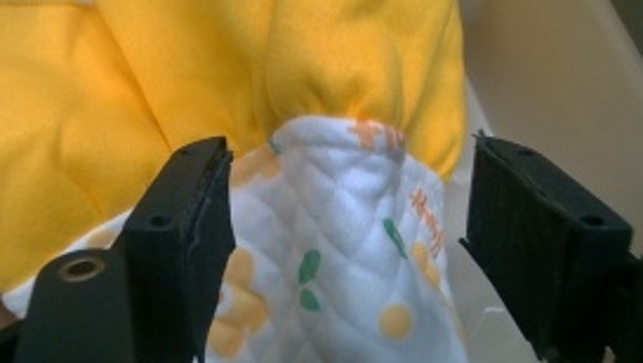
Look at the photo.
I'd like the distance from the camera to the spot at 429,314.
About 111 mm
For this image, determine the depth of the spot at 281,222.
About 128 mm
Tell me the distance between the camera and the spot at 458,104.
About 155 mm
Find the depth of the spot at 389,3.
About 113 mm
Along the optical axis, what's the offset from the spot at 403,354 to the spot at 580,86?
About 46 mm
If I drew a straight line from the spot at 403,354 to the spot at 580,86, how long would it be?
About 98 mm
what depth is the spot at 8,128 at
About 119 mm
